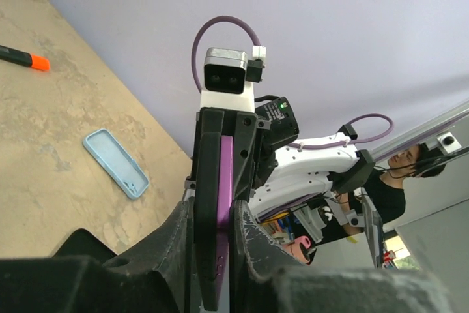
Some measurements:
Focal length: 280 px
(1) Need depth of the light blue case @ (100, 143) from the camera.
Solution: about 554 mm
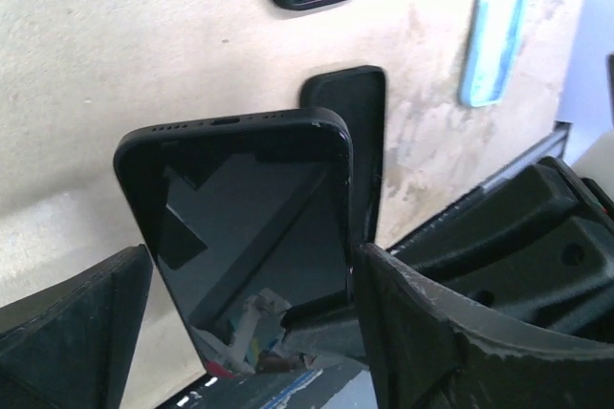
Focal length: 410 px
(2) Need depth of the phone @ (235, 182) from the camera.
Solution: about 125 mm
